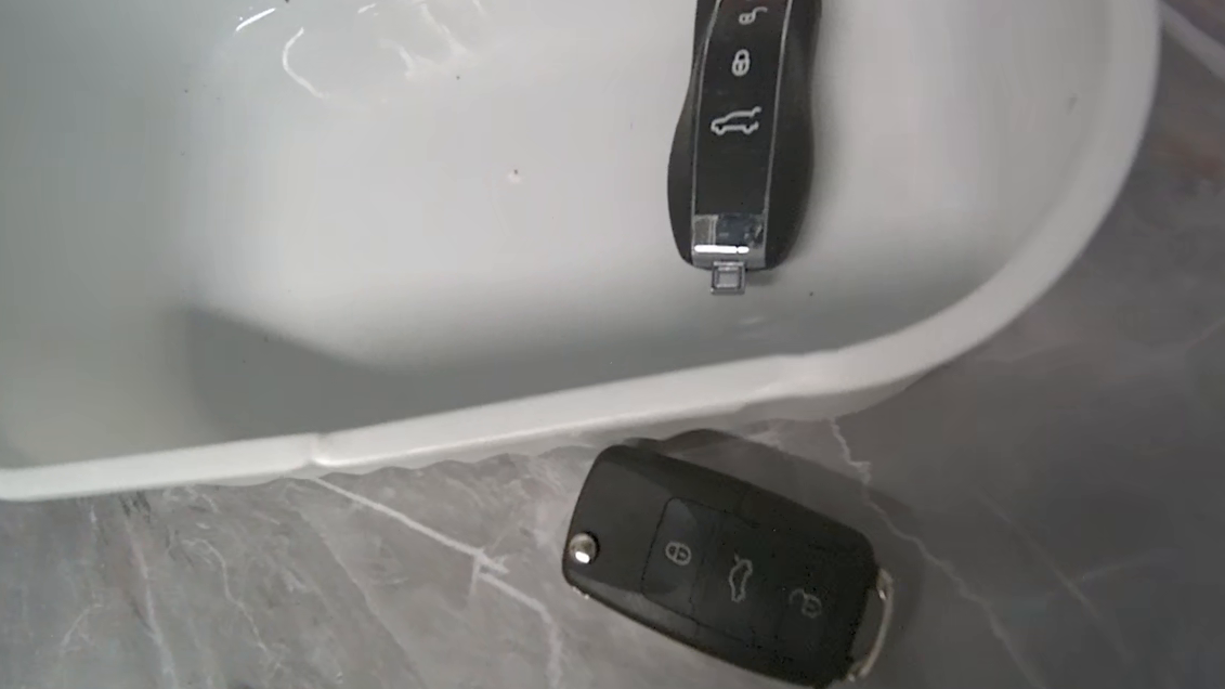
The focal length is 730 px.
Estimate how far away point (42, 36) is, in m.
0.186
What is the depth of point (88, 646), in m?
0.212
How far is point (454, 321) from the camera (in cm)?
19.0
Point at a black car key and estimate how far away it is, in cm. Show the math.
Pixel: (700, 554)
Opposite edges: (574, 509), (886, 630)
Apparent size = sqrt((886 - 574)^2 + (630 - 509)^2) = 335 px
Real size ≈ 7.0 cm
Distance = focal length * real size / apparent size = 730 * 7.0 / 335 = 15.3 cm
